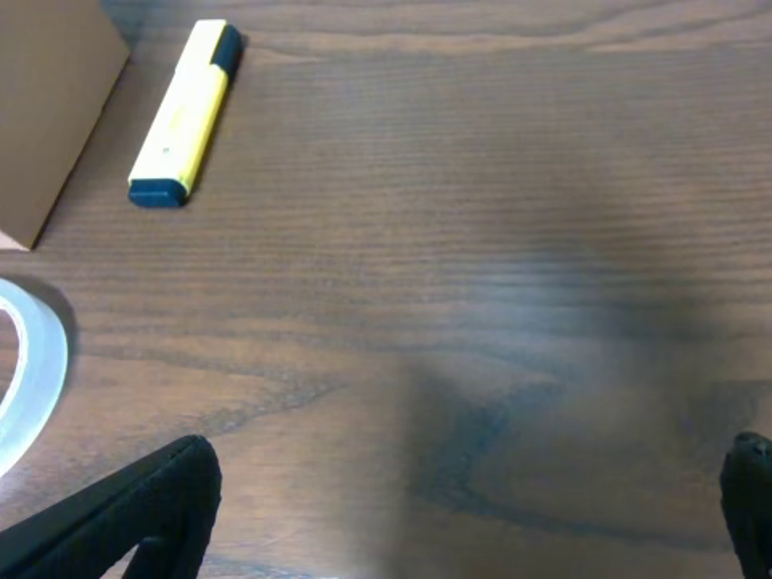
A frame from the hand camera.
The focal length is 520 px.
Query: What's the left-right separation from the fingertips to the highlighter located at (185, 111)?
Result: 13.4 cm to the left or so.
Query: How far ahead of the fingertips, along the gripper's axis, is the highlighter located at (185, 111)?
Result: About 18.6 cm along the axis.
